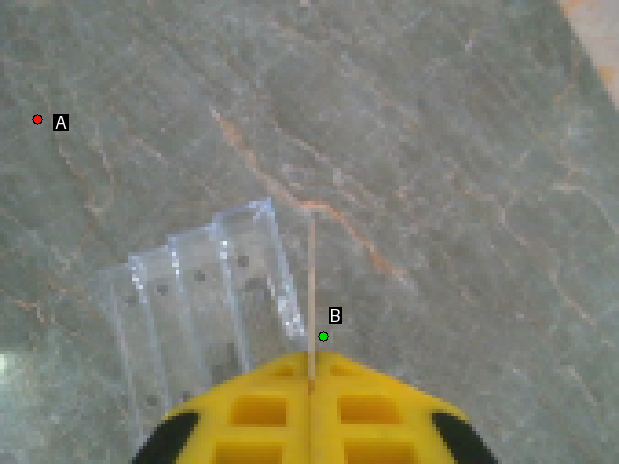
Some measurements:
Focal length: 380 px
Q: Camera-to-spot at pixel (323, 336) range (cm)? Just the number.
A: 24.8
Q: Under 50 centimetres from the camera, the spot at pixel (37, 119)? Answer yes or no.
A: Yes
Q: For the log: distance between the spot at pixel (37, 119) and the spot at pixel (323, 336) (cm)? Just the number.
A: 23.6
